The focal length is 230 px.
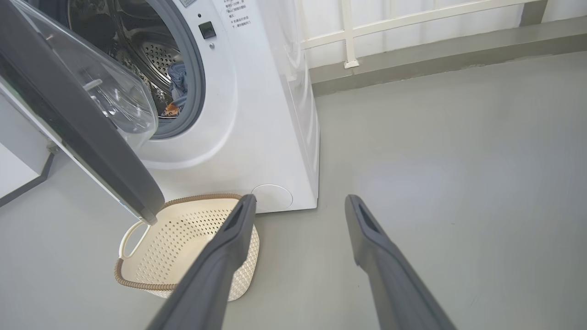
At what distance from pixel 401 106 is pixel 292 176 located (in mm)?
620

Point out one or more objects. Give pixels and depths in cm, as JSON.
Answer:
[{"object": "low ledge", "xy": [412, 59], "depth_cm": 101.2}, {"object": "cream basket", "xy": [184, 238], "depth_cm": 59.5}]

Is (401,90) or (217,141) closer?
(217,141)

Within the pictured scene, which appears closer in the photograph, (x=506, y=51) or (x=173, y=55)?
(x=173, y=55)

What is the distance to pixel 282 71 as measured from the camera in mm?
365

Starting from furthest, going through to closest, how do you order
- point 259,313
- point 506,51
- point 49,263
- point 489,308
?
point 506,51 > point 49,263 > point 259,313 > point 489,308

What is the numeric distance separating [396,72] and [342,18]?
0.34 m

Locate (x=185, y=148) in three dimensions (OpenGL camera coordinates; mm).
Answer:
(-231, 36, -491)

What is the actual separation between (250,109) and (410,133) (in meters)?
0.56

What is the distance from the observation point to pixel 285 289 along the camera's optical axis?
444 mm

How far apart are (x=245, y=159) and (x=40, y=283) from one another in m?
0.79

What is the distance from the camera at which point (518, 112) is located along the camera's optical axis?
659mm

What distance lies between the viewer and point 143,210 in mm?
243

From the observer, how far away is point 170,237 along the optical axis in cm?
56.8

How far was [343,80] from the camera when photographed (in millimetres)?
1070

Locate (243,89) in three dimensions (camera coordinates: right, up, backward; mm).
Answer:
(-79, 124, -370)

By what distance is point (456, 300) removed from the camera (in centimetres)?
35.4

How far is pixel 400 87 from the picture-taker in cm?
99.4
